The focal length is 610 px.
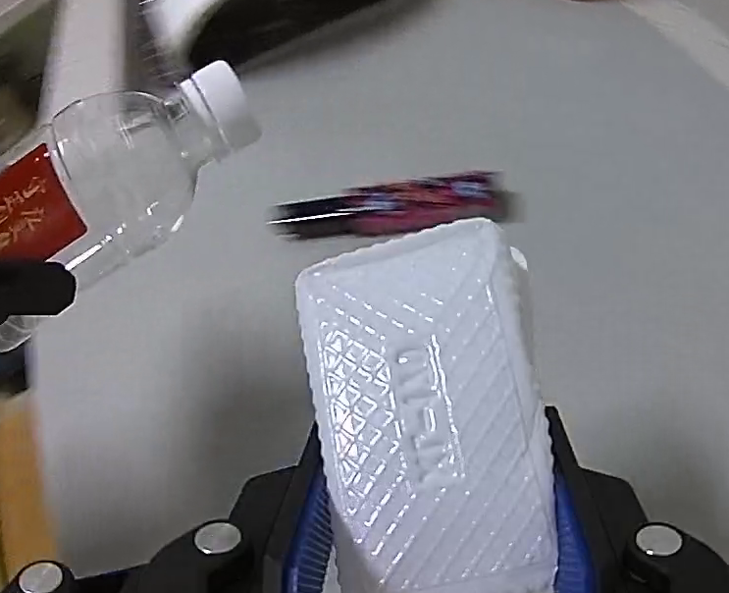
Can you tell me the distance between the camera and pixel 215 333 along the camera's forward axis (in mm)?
343

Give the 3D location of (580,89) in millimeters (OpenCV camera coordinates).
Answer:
(141, -137, 365)

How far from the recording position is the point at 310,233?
1.164 feet

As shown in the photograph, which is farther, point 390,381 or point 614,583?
point 390,381

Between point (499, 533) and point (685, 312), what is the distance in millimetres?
229

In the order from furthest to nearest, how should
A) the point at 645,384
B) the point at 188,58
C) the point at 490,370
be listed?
the point at 188,58, the point at 645,384, the point at 490,370

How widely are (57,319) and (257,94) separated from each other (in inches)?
8.86

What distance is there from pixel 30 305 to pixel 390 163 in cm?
25.1

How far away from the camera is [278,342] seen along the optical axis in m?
0.329

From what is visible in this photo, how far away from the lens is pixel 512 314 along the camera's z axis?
0.337ft

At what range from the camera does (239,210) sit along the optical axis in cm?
38.6

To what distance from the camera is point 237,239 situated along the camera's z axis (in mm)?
375

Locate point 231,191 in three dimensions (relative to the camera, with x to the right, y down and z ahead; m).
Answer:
(-0.091, -0.070, 0.398)

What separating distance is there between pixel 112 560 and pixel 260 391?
12.9 centimetres

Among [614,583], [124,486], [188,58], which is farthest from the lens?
[188,58]

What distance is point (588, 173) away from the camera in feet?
1.082

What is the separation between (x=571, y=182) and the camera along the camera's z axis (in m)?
0.329

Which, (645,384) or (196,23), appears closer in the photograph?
(645,384)

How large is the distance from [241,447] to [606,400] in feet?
0.600

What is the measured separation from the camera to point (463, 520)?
0.094 metres

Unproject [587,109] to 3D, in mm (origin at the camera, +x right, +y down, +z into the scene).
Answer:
(141, -120, 355)
